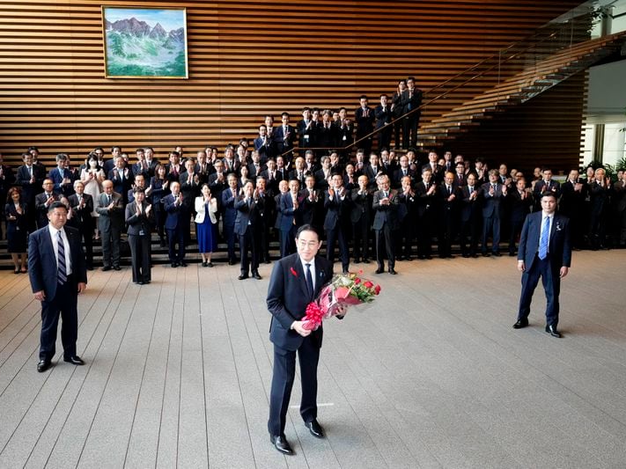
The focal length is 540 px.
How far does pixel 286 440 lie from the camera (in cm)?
377

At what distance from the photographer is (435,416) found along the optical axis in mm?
4193

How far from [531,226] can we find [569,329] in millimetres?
1292

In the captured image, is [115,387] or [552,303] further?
[552,303]

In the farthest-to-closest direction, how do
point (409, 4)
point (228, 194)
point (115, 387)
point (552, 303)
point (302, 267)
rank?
point (409, 4), point (228, 194), point (552, 303), point (115, 387), point (302, 267)

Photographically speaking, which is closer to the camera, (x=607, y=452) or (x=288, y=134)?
(x=607, y=452)

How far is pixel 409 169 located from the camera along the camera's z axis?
11058 mm

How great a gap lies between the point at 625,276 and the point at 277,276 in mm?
7764

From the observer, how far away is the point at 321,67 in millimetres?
14142

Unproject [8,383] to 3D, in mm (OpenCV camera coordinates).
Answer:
(-2705, 1321, 4817)

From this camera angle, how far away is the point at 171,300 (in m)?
7.66

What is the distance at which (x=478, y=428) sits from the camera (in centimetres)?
401

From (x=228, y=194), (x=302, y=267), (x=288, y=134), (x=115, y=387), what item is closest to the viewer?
(x=302, y=267)

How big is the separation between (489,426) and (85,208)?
785 cm

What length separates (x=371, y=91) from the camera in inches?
568

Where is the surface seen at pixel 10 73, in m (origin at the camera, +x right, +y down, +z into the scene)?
(-7.10, -3.78, 12.72)

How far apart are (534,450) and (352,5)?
1265cm

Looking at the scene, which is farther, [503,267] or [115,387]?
[503,267]

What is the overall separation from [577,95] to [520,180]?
6.22 meters

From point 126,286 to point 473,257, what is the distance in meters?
6.52

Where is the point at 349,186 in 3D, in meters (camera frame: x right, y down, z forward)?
(0.71, -0.91, 10.39)

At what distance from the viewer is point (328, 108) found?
14.1 metres

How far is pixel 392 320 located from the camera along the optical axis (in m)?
6.68
